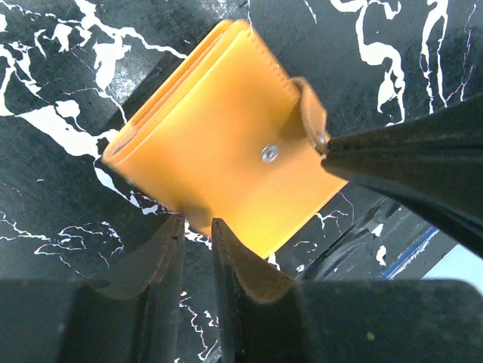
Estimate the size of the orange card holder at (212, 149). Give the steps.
Real span ≈ 7.6 cm
Edges: (181, 212), (303, 80)
Apparent span = √((303 - 181)² + (212 - 80)²) = 180 px
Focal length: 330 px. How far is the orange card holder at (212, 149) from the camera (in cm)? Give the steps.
Distance from the camera = focal length × real span / apparent span = 330 × 7.6 / 180 = 13.9 cm
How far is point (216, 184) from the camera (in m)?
0.14
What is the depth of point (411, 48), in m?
0.19
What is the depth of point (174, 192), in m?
0.14
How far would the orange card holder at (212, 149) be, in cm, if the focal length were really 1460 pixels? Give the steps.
Distance from the camera = focal length × real span / apparent span = 1460 × 7.6 / 180 = 61.6 cm
